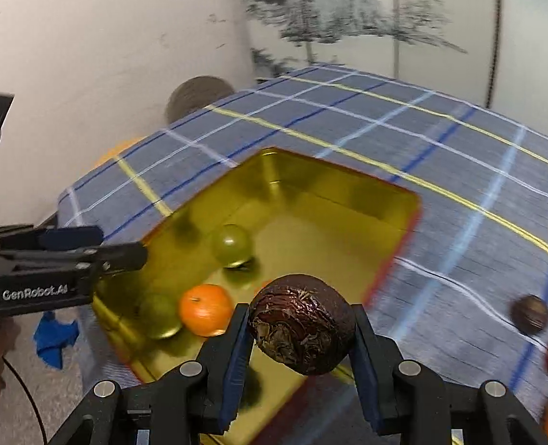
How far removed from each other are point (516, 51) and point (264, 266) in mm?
864

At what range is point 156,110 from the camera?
1.535 metres

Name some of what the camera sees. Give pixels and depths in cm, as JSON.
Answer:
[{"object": "cloth", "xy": [468, 207], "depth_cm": 26.4}, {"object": "small brown fruit", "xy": [529, 314], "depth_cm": 14.9}, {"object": "dark wrinkled fruit", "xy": [302, 323], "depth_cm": 9.0}]

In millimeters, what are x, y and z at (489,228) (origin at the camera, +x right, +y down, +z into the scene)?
(215, 3, 239)

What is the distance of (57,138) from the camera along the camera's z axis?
48.82 inches

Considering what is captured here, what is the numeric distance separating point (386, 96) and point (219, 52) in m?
1.455

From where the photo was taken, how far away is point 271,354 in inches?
3.76

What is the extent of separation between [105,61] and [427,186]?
1.638 meters

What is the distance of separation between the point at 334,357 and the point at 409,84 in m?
0.643

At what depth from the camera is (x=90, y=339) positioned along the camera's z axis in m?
0.224

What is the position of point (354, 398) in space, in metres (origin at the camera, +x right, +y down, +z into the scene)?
(0.051, 0.114, 0.162)

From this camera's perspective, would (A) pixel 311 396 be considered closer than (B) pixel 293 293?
No

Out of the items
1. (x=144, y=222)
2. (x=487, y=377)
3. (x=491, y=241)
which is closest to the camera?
(x=487, y=377)

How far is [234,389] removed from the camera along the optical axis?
2.98 inches

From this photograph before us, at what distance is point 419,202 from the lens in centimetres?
21.3

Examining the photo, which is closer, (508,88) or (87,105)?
(508,88)

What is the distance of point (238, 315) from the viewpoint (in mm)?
105

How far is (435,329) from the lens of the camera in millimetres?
182
